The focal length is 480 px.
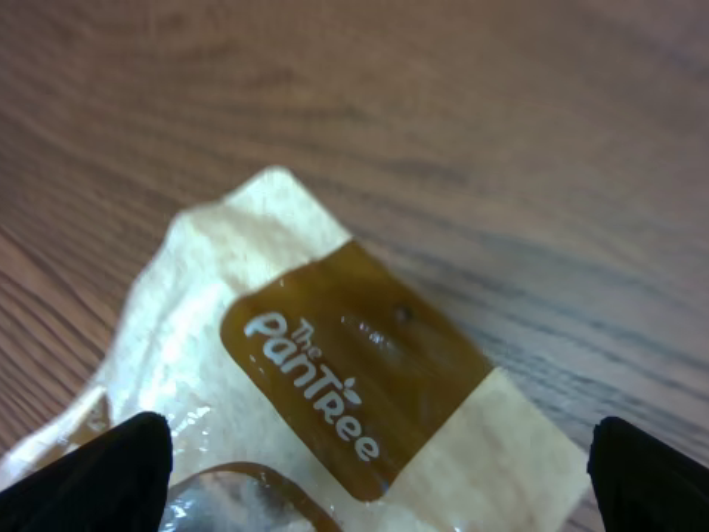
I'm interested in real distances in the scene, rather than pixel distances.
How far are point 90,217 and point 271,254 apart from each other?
0.083 m

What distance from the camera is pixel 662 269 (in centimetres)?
16.3

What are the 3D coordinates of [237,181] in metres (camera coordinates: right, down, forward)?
(-0.046, -0.034, 0.193)

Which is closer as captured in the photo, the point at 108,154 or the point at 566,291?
the point at 566,291

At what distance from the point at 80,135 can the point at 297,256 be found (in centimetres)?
11.4

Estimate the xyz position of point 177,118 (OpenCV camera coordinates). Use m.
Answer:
(-0.073, -0.061, 0.204)

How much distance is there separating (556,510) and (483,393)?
1.69 inches

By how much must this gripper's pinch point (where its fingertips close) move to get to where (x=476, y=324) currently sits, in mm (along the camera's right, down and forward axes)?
(38, -14, 73)

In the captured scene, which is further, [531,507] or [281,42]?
[281,42]

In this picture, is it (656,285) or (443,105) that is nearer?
(656,285)

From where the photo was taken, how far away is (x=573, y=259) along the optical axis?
16.8 cm

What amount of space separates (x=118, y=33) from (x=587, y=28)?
202 millimetres

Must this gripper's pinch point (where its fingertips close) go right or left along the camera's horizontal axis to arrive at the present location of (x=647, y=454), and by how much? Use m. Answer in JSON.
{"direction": "right", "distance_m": 0.041}

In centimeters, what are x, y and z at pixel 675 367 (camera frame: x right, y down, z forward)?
(10.9, 3.4, 15.5)

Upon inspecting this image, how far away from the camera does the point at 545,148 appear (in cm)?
17.9

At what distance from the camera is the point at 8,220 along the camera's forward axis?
0.204 metres

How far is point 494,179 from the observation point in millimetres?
179

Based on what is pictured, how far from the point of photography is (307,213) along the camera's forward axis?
18.4 centimetres

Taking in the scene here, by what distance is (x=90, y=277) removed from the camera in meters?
0.193

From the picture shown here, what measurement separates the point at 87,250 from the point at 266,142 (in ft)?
0.271

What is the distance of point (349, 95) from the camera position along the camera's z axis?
0.641 ft

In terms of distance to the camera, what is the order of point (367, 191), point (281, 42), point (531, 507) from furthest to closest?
1. point (281, 42)
2. point (367, 191)
3. point (531, 507)

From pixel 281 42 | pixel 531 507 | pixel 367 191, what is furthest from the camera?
pixel 281 42

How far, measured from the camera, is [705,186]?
0.548ft

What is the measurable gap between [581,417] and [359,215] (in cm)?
10.6

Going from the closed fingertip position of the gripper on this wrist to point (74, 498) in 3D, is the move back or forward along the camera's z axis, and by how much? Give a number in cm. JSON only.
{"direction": "back", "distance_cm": 2.5}

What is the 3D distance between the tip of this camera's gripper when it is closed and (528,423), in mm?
85
